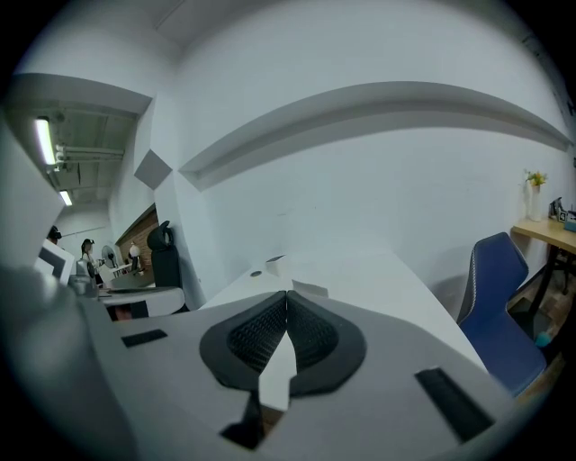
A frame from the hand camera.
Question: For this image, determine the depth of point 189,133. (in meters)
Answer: 0.563

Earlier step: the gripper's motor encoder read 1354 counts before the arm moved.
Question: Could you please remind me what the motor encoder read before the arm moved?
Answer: The motor encoder read 1354 counts.

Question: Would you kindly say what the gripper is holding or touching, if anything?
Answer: Nothing that can be clearly seen.

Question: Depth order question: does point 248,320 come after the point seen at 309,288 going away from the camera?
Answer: no

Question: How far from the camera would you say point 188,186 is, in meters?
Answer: 0.714

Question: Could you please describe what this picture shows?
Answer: A wide-angle view from a gripper shows a white-walled room with a white table ahead, a blue chair and a wooden-topped desk on the right, and a further work area with a dark high-backed chair on the left.

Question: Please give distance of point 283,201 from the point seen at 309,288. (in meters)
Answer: 0.391

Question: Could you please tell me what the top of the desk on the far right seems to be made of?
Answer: It appears to be made of wood or a wood-look material.

